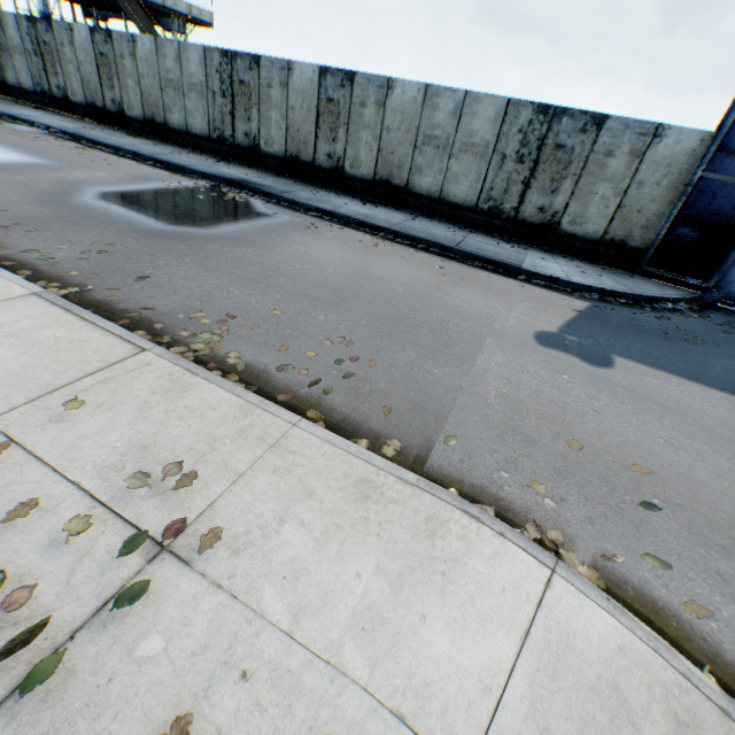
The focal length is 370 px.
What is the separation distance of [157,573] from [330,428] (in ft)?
5.97

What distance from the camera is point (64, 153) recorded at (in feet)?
38.2

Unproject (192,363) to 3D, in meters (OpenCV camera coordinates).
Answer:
(-1.81, -0.04, 3.80)

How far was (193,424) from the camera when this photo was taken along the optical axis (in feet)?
10.3

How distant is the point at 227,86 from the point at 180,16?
24190mm

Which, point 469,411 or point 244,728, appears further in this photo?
point 469,411

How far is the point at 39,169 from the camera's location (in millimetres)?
9602

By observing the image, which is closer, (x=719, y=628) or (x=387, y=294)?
(x=719, y=628)

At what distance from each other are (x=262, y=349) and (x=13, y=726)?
3479 millimetres

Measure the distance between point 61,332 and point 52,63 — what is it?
21473 mm

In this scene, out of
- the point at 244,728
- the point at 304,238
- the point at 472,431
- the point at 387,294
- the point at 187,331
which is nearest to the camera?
the point at 244,728

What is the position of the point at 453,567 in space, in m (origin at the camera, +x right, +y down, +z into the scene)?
(0.58, 1.35, 2.48)

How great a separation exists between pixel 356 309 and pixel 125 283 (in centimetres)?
342

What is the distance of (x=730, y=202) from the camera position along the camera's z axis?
8.93m

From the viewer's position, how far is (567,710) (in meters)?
1.95

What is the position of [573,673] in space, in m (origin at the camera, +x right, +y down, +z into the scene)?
(1.18, 1.75, 2.10)

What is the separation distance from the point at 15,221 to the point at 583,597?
9.68 meters

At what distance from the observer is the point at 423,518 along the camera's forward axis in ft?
9.05

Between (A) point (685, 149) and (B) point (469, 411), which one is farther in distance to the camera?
(A) point (685, 149)

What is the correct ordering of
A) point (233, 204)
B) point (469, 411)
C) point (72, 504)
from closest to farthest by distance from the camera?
1. point (72, 504)
2. point (469, 411)
3. point (233, 204)

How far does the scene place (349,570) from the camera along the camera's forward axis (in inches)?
92.7

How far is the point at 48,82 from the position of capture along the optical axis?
1717cm

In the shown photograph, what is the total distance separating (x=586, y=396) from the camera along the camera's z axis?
195 inches
